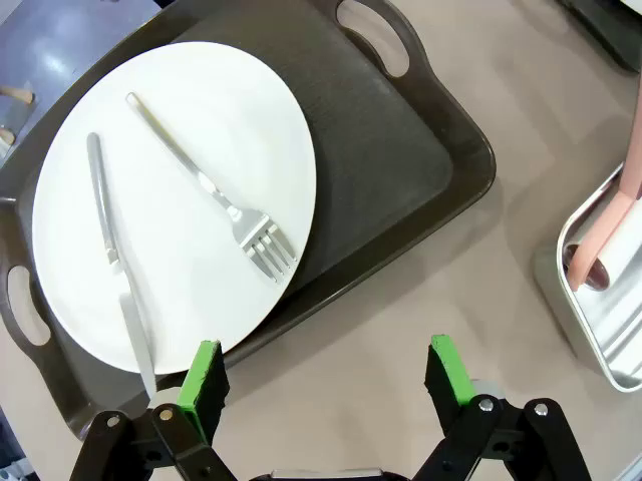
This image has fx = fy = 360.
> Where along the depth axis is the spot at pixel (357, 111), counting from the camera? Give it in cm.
It's about 24.9 centimetres away.
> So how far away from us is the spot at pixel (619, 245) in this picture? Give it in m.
Estimated at 0.176 metres.
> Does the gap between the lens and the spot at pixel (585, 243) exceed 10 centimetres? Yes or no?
Yes.
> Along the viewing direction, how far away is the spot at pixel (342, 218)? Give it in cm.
Depth: 24.2 centimetres.
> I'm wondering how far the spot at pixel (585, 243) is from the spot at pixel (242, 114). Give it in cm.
23.9 centimetres or so.
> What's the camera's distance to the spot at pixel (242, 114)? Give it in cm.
Looks like 24.2 centimetres.
